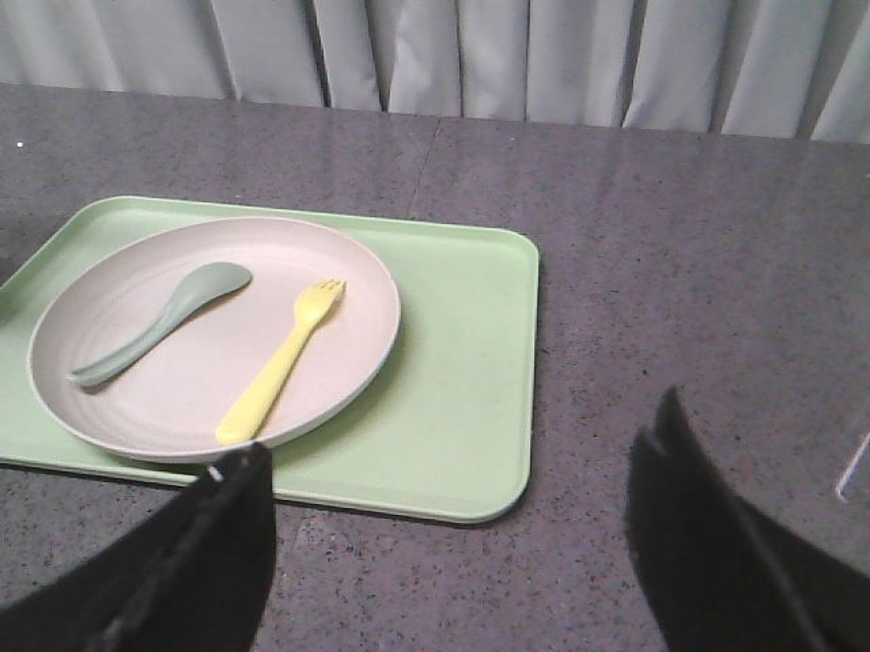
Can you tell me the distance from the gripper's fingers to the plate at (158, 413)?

0.329 m.

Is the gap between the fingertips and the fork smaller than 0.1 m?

No.

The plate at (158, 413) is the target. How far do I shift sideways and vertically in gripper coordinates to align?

0.167 m to the left, 0.127 m down.

